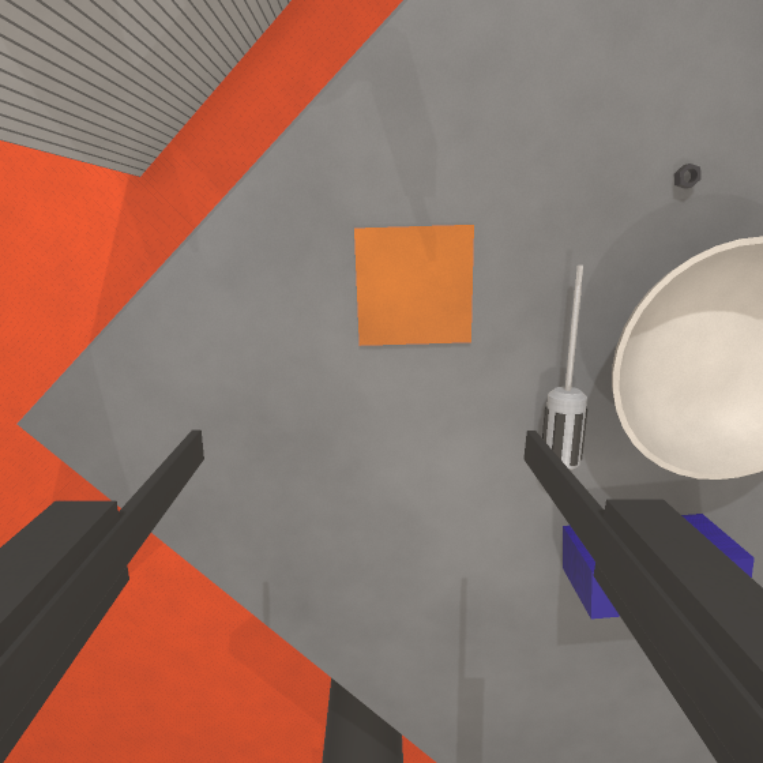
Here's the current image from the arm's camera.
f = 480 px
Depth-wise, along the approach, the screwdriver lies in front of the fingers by 8.0 centimeters.
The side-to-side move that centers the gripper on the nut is 15.7 centimeters to the right.
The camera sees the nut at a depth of 23.0 centimeters.
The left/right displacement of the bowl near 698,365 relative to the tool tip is 17.6 centimeters to the right.
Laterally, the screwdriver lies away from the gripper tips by 10.2 centimeters to the right.
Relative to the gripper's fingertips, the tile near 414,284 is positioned 2.5 centimeters to the right, 4.3 centimeters up and 9.9 centimeters forward.
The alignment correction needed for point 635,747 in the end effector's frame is 18.6 centimeters to the right and 27.7 centimeters down.
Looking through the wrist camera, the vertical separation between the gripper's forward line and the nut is 9.3 centimeters up.
